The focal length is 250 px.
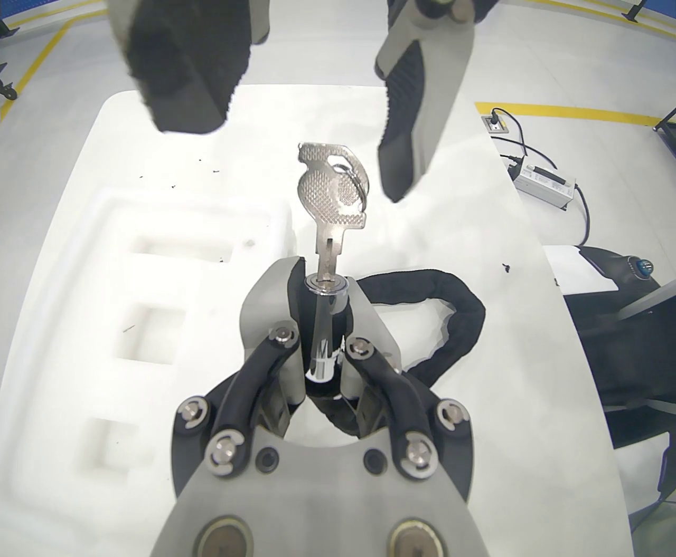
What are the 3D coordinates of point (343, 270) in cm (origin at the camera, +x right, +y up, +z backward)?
(2.1, 1.4, -27.7)

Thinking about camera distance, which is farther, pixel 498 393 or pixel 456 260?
pixel 456 260

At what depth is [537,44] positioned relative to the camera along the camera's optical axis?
1616mm

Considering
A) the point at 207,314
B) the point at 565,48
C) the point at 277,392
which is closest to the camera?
the point at 277,392

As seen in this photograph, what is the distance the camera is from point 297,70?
1.383 meters

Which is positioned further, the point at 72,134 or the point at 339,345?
the point at 72,134

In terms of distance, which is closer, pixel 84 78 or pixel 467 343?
pixel 467 343

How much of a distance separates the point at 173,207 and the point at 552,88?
7.329 feet

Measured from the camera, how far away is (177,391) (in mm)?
192

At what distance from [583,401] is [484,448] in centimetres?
12.2

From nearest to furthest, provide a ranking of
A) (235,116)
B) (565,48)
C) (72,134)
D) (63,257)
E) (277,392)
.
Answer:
(277,392), (63,257), (235,116), (72,134), (565,48)

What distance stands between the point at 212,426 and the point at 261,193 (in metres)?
0.284

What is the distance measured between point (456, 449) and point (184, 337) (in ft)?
0.697

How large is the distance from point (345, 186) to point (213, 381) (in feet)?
0.590

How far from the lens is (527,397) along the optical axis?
231 millimetres

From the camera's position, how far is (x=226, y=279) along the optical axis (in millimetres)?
230

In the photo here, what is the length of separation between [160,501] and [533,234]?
0.459 meters

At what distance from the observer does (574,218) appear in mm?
1027

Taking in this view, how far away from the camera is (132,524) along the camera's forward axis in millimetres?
154

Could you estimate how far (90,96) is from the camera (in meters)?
1.315

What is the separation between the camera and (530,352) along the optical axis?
0.249 metres

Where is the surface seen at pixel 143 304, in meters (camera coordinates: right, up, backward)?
(-0.160, -0.019, -0.220)

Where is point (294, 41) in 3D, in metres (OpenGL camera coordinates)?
(-0.179, 1.519, -1.503)
